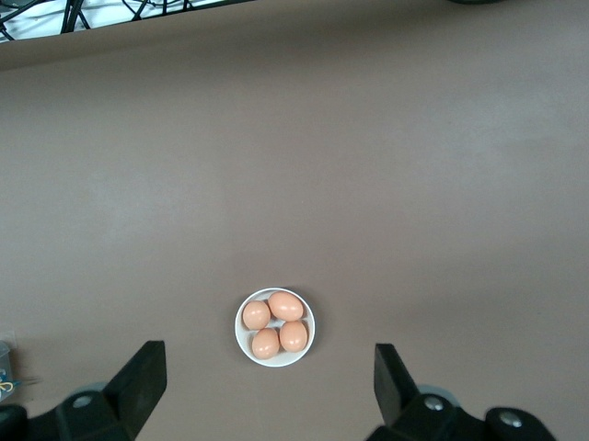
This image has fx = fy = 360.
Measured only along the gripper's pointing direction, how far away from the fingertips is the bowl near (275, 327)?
Something like 37.9 cm.
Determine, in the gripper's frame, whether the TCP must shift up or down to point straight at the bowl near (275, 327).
Move down.
